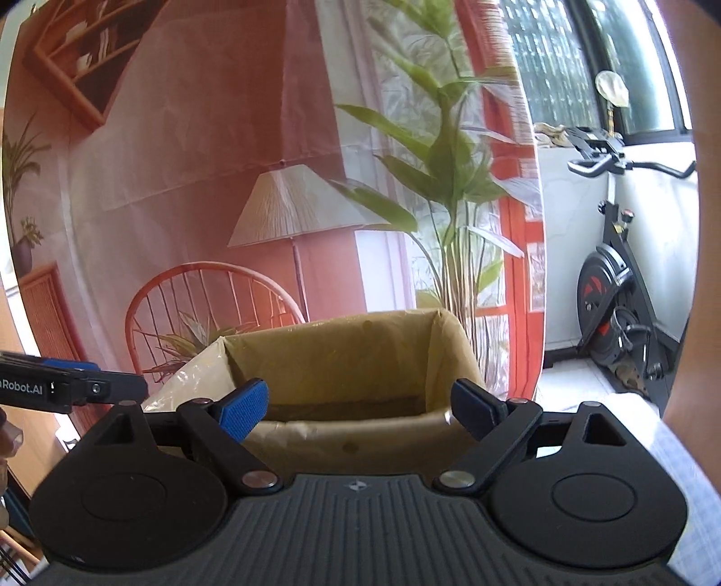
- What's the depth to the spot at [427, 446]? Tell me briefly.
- Roughly 8.2 inches.
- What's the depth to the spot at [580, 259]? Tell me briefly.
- Roughly 55.6 inches.
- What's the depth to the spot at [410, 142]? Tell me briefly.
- Roughly 21.6 inches.
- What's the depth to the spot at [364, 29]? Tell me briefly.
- Roughly 18.7 inches.
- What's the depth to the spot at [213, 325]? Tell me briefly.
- Roughly 23.9 inches.
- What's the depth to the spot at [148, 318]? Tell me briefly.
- Roughly 23.3 inches.
